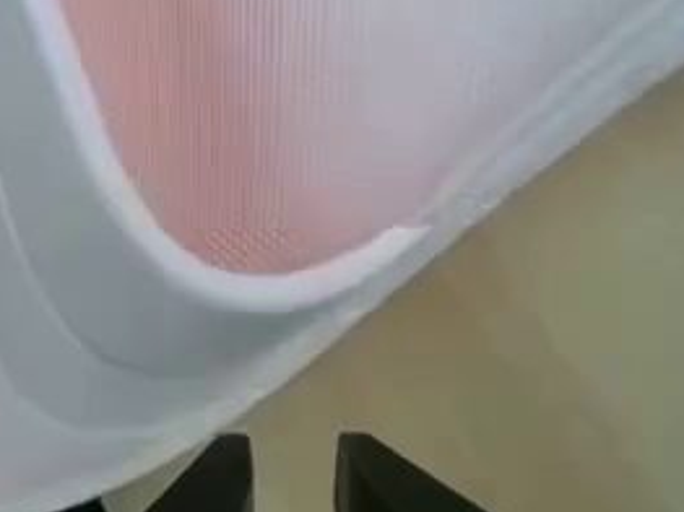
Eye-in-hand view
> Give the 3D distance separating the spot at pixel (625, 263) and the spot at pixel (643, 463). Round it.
About 0.03m, straight-line.
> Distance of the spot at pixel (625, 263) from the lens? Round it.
0.14m, roughly.
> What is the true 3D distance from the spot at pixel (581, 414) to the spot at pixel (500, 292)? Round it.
Roughly 0.02m in a straight line.
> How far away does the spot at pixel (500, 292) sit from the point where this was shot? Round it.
Its depth is about 0.15m.
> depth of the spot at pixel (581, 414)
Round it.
The spot at pixel (581, 414) sits about 0.14m away.
